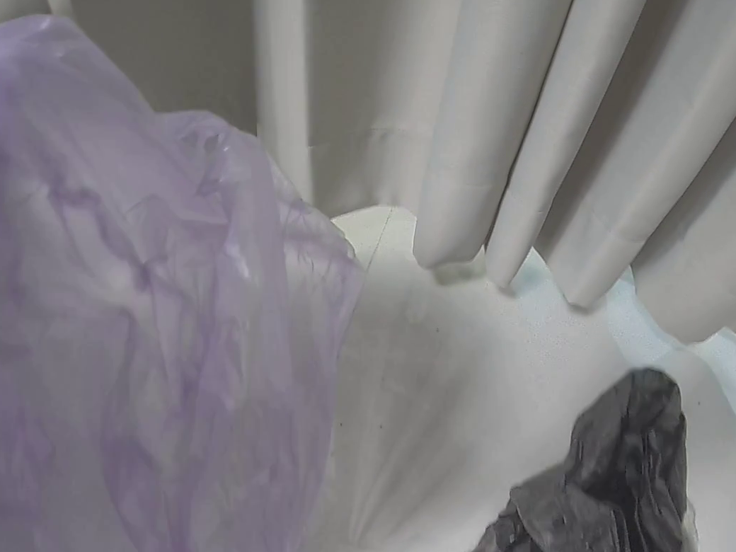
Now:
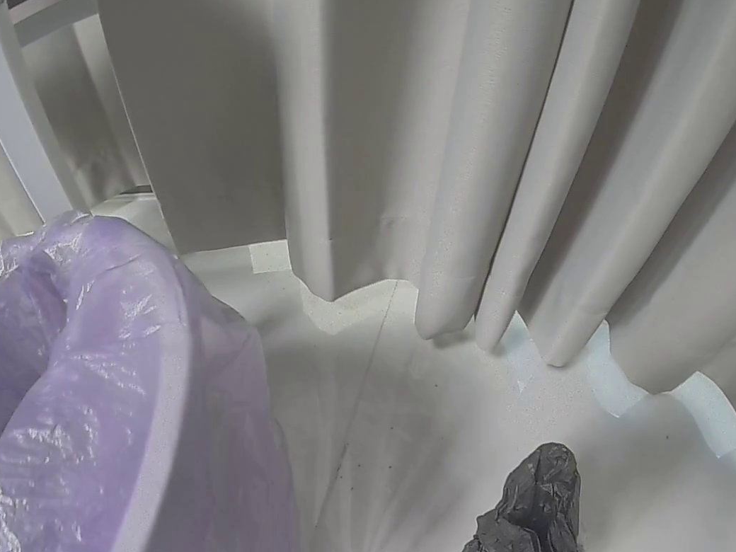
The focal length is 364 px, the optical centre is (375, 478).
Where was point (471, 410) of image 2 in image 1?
[481, 358]
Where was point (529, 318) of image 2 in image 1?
[548, 253]
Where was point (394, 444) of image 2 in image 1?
[386, 397]
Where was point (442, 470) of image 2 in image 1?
[447, 429]
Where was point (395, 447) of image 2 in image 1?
[387, 401]
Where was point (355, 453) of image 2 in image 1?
[337, 407]
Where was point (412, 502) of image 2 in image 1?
[410, 469]
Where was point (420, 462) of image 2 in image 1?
[419, 419]
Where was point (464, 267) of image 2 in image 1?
[477, 175]
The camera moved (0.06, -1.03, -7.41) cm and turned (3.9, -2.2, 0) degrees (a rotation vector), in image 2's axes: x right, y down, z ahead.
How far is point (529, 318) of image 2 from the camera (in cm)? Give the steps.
In image 1: (548, 253)
Lens distortion: too large to triangulate
Depth by eye ≈ 37.6 cm
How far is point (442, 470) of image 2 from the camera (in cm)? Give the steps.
In image 1: (447, 429)
Lens distortion: small
Without the rotation = (447, 429) rotated by (-3.9, 2.2, 0) degrees = (461, 454)
Parallax in x = 461 - 442 = 19 px
Pixels from centre = 461 - 375 = 86 px
Depth = (focal length × move right - pixels from centre × move ahead) / parallax = (364 × 0.06 - 86 × (-7.41)) / 19 = (21.84 - (-637.26)) / 19 = 659.1 / 19 = 34.7 cm
